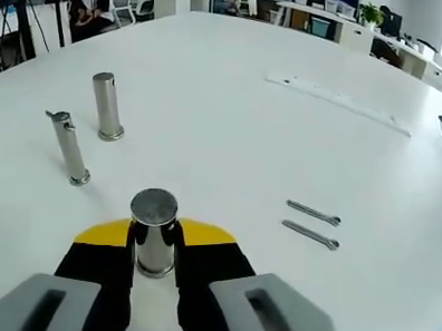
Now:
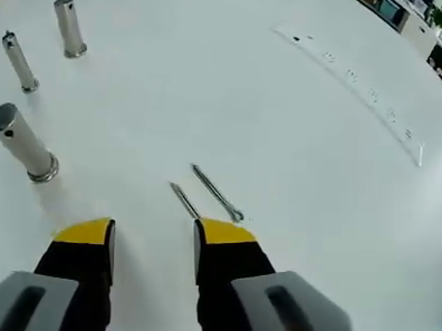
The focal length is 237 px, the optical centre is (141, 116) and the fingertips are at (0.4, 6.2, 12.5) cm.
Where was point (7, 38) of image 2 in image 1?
[60, 117]
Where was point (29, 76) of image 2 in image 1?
[81, 165]
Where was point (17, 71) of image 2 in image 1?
[66, 160]
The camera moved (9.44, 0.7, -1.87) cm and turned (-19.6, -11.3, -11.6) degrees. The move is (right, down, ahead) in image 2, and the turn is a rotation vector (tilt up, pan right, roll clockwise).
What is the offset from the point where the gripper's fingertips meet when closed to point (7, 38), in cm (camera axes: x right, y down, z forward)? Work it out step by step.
Match in image 1: (60, 117)
Lens distortion: too large to triangulate
Depth ≈ 16.7 cm
Right of the camera ≈ -11.2 cm
Down from the camera ≈ -6.5 cm
Offset = (right, down, depth) - fingertips = (-11.2, -6.5, 16.7) - (0.4, 6.2, 12.5) = (-11.6, -12.7, 4.2) cm
If I closed now, would that point be between the fingertips? no
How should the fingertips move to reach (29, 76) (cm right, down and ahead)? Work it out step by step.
Match in image 1: (81, 165)
Lens distortion: too large to triangulate
Depth ≈ 20.3 cm
Right of the camera ≈ -10.5 cm
Down from the camera ≈ -3.8 cm
Offset = (right, down, depth) - fingertips = (-10.5, -3.8, 20.3) - (0.4, 6.2, 12.5) = (-10.9, -10.0, 7.8) cm
If I closed now, would that point be between the fingertips? no
